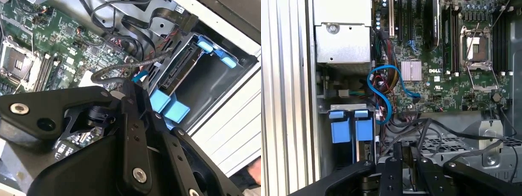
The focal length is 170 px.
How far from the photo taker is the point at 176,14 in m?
0.129

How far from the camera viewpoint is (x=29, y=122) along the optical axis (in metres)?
0.065

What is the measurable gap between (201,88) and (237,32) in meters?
0.103

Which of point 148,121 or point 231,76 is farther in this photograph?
point 231,76

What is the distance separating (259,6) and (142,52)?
0.199 metres

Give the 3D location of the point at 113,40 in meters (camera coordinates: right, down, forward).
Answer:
(-0.032, -0.106, 0.314)

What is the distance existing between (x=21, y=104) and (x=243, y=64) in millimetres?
204

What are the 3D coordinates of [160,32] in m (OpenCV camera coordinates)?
(0.040, -0.089, 0.229)

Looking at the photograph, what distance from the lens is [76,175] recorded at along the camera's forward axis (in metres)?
0.061

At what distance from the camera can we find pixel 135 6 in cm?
21.9

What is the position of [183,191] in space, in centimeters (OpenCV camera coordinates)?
(2.1, 3.7, 6.7)

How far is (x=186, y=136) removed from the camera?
11.6 cm

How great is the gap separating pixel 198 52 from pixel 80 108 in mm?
149

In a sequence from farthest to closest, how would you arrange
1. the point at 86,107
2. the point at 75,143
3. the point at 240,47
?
the point at 75,143
the point at 240,47
the point at 86,107

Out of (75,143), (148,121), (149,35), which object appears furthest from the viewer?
(75,143)

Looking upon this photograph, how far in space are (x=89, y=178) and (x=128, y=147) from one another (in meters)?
0.021

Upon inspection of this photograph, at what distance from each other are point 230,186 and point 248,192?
657 mm

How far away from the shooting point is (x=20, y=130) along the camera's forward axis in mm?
62

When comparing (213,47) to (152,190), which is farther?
(213,47)

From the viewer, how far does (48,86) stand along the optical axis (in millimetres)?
359

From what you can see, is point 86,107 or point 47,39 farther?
point 47,39

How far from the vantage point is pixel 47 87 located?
35.8cm

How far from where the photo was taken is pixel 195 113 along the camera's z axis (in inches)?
8.89
